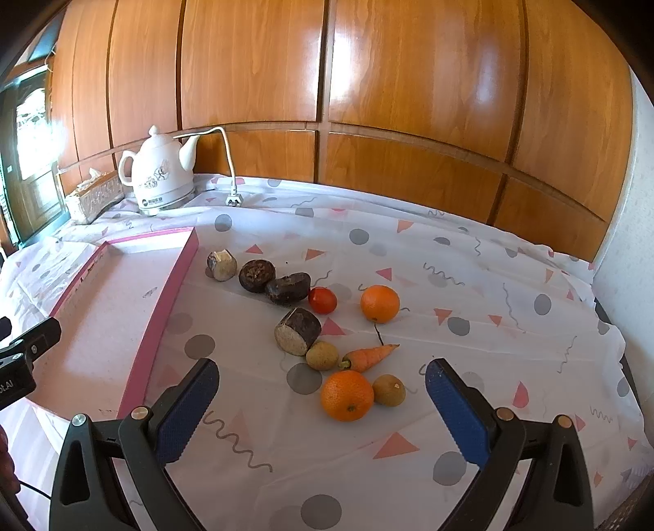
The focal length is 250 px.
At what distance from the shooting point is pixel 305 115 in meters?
0.42

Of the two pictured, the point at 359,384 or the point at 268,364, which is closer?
the point at 359,384

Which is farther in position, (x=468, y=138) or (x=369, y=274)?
(x=468, y=138)

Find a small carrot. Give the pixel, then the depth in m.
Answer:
[370,353], 0.214 m

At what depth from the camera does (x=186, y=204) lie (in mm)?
487

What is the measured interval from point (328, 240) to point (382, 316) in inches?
6.86

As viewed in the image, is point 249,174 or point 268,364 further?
point 249,174

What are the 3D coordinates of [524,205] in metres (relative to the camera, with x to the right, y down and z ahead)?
(0.439, -0.174, 0.391)

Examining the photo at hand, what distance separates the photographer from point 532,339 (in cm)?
24.4

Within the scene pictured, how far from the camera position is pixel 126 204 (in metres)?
0.51

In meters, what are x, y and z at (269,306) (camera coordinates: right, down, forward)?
(-0.055, 0.023, 0.267)

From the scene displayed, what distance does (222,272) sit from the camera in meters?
0.28

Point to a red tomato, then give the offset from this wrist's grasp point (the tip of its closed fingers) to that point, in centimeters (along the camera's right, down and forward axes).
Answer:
[322, 300], offset (0.0, -2.1, 12.8)

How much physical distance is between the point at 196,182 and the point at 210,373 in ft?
1.95

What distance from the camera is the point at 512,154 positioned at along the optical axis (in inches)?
13.48

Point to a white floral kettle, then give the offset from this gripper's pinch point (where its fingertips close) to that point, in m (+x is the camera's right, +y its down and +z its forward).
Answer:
[157, 176], offset (-0.344, -0.266, 0.279)

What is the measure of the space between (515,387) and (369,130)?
0.49m

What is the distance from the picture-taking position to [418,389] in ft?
0.66

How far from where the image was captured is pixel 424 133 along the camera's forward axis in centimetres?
38.4

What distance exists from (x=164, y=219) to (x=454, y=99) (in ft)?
1.91

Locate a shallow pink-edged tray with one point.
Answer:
[170,282]
